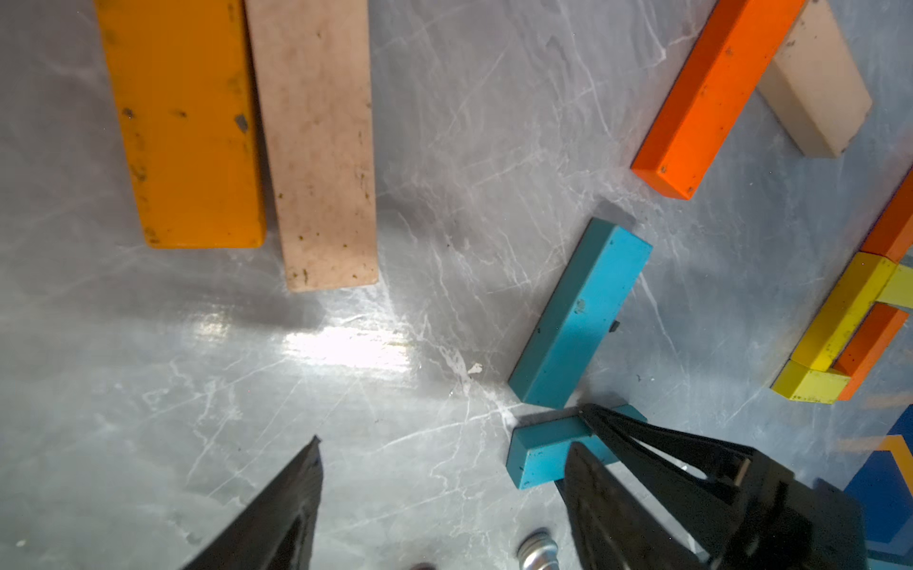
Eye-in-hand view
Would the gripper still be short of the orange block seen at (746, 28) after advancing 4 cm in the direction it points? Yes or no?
yes
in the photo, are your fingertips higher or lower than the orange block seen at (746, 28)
In the photo, the fingertips appear lower than the orange block seen at (746, 28).
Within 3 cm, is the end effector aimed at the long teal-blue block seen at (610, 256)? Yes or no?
no
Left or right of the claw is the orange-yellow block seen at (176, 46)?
Left, that's it.
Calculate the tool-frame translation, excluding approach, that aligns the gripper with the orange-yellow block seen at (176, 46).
In gripper coordinates, pointing the fingers straight at the orange-yellow block seen at (176, 46) calls for a shift of 6.4 cm to the left and 10.0 cm up.
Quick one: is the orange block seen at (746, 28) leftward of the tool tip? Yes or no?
no
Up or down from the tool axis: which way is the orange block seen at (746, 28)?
For pointing at the orange block seen at (746, 28), the required vertical shift in the gripper's own frame is up.
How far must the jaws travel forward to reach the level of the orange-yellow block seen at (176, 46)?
The orange-yellow block seen at (176, 46): 2.9 cm.
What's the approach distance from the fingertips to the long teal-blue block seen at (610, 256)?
Approximately 7.0 cm.
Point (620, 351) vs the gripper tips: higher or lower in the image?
Point (620, 351) is higher in the image.
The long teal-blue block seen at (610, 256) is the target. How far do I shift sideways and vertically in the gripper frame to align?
Go 7.3 cm to the right and 3.2 cm up.
